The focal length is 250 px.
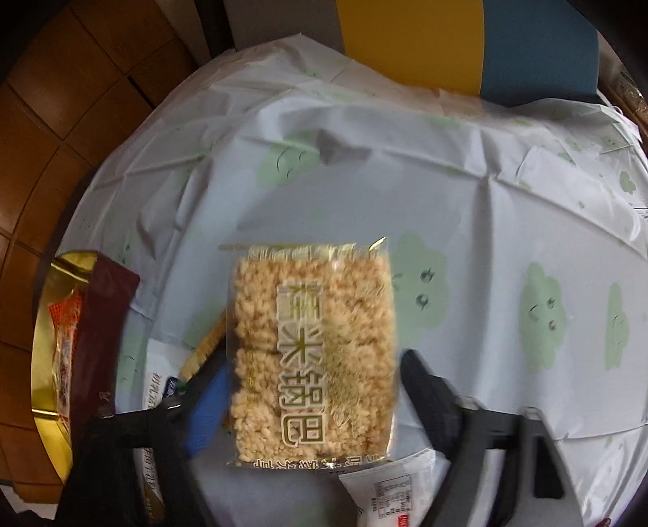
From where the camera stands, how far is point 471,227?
13.2 centimetres

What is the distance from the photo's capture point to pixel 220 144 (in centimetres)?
18.0

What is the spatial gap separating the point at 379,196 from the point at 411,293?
0.066 meters

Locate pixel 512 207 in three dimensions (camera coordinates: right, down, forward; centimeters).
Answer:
(13.4, -5.2, 12.8)

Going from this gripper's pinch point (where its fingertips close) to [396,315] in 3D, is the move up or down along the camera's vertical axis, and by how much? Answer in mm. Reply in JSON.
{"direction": "up", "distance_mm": 19}

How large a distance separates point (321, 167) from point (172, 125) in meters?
0.320

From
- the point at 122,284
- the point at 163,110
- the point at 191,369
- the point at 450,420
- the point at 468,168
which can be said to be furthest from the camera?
the point at 163,110

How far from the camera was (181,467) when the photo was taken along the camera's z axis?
4.4 cm

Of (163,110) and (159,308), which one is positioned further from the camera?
(163,110)

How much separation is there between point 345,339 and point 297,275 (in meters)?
0.033

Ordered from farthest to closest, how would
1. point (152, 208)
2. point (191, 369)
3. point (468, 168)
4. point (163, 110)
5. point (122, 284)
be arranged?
1. point (163, 110)
2. point (152, 208)
3. point (122, 284)
4. point (468, 168)
5. point (191, 369)

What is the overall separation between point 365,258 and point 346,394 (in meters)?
0.058

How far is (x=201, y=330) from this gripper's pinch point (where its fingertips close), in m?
0.080

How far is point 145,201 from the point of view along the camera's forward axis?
22.3cm

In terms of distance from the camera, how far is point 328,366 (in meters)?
0.097

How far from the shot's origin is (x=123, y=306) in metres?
0.165

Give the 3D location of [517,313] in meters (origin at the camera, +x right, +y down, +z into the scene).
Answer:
(0.116, 0.018, 0.110)

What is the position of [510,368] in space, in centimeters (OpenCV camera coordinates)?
(10.7, 4.8, 10.2)

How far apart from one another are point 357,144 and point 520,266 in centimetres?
14.3

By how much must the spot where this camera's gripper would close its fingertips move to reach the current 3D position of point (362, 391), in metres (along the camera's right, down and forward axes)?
(0.017, 0.009, -0.034)

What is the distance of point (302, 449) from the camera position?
89 millimetres

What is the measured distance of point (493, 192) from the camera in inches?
5.26

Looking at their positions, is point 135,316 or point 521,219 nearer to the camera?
point 521,219

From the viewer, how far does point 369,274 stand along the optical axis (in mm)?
105

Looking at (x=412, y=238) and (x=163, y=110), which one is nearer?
(x=412, y=238)

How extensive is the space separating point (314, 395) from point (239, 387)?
0.104ft

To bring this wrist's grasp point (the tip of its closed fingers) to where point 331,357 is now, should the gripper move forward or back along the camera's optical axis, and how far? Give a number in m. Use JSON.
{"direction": "back", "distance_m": 0.032}
